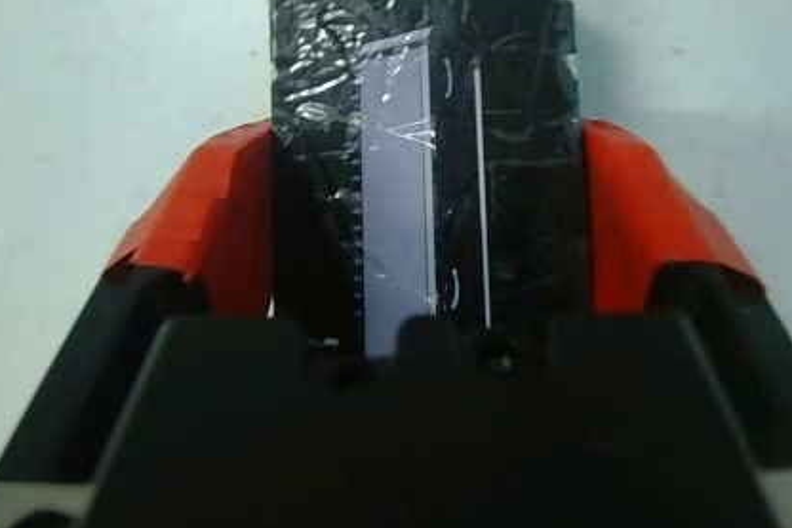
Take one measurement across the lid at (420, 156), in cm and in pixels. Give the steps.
True span ≈ 5.7 cm
Edges: (276, 168), (583, 143)
Span in the image = sqrt((583 - 276)^2 + (168 - 143)^2) = 308 px
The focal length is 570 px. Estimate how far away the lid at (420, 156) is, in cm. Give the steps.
Depth = focal length * true span / span in the image = 570 * 5.7 / 308 = 10.5 cm
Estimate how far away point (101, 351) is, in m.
0.067
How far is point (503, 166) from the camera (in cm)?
10.3
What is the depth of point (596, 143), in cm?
10.4
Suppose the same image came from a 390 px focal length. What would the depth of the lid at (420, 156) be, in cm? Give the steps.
Depth = focal length * true span / span in the image = 390 * 5.7 / 308 = 7.2 cm
